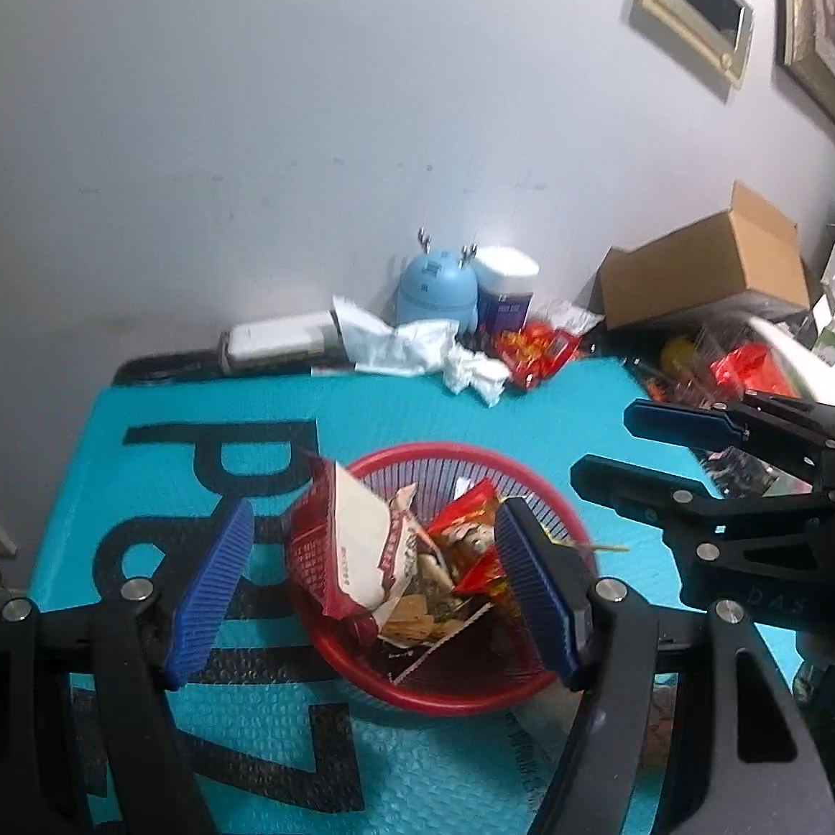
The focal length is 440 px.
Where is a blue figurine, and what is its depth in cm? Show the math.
Pixel: (437, 284)
Endpoints: (401, 275), (477, 285)
Apparent size = sqrt((477 - 401)**2 + (285 - 275)**2) = 77 px
Actual size ~ 7.8 cm
Distance = focal length * actual size / apparent size = 440 * 7.8 / 77 = 44.6 cm
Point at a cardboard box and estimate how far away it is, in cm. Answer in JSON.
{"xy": [736, 259], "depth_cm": 31.9}
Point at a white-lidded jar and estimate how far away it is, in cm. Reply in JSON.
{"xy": [505, 271], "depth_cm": 43.8}
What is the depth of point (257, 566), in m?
0.275
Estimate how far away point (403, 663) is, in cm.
19.8
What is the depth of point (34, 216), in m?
0.336
